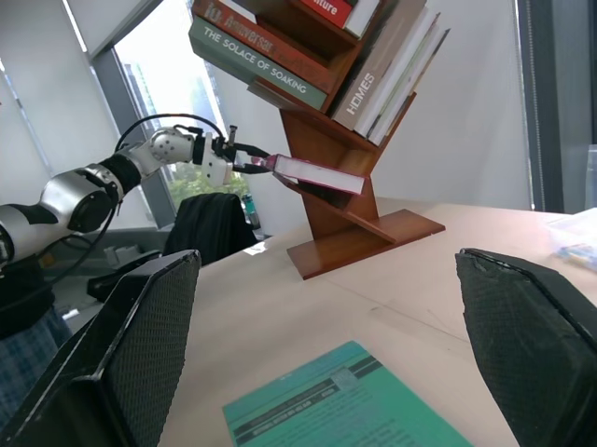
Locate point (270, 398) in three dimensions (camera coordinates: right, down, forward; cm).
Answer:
(-2.2, 17.1, 35.6)

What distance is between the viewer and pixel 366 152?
65.8cm

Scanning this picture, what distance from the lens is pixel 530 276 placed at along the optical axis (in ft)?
0.24

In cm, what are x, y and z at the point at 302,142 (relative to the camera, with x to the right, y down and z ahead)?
(1.9, -15.5, 70.4)

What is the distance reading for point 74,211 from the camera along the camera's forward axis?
1.516 feet

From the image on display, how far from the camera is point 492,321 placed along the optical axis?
8.2 cm

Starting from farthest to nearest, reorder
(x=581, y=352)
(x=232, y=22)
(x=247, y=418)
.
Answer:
(x=232, y=22) → (x=247, y=418) → (x=581, y=352)

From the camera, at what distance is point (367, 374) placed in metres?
0.35

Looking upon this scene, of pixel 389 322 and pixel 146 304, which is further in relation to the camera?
pixel 389 322

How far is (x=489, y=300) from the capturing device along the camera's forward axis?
0.275 feet

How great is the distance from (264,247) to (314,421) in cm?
55.2

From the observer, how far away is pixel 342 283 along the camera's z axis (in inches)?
22.74

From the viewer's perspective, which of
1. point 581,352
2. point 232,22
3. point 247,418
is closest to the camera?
point 581,352

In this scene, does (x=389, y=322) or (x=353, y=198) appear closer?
(x=389, y=322)

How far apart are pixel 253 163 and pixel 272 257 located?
0.24 metres

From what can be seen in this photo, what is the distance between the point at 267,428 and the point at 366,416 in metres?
0.09

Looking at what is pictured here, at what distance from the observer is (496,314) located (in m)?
0.08

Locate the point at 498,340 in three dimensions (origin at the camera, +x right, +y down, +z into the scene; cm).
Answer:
(4.5, 2.6, 7.9)

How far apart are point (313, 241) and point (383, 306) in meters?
0.30

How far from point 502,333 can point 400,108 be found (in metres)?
0.59

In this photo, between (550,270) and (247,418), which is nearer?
(550,270)

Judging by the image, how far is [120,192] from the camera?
536mm

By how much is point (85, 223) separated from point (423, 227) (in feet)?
1.82
